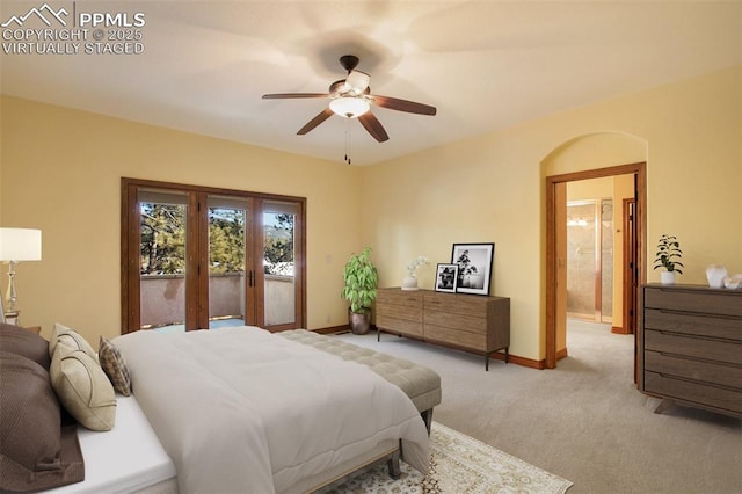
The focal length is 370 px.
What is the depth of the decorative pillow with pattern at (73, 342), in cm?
200.0
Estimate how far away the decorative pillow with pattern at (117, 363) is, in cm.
195.7
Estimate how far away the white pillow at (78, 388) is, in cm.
154.3
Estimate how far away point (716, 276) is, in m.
2.824
